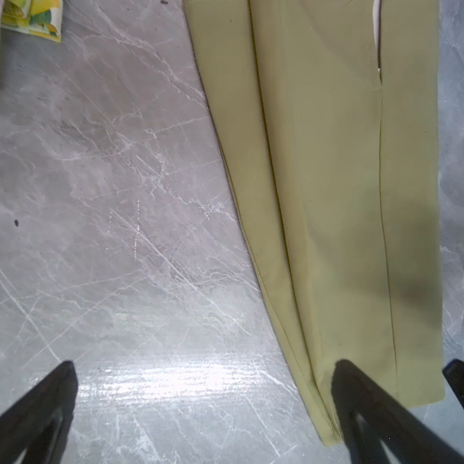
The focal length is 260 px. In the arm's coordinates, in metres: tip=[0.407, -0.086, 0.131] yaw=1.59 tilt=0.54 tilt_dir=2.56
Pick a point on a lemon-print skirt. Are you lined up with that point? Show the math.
Lemon-print skirt: pixel (33, 18)
Going straight down, the gripper lands at: (156, 293)
Offset right in the image ≈ -0.076 m
Offset up in the image ≈ 0.167 m
Image right, in the arm's axes = (cos(yaw), sin(yaw)) = (cos(1.59), sin(1.59)) = (-0.019, 1.000)
Image up, in the arm's axes = (-sin(yaw), cos(yaw)) = (-1.000, -0.019)
Move = offset right * image right + offset up * image up = -0.076 * (-0.019, 1.000) + 0.167 * (-1.000, -0.019) = (-0.166, -0.079) m
Goal = tip + move = (0.407, -0.086) + (-0.166, -0.079) = (0.241, -0.165) m
Length of the move = sqrt((-0.166)^2 + (-0.079)^2) = 0.184 m
Lined up (within 0.02 m)? 0.184 >= 0.02, so no
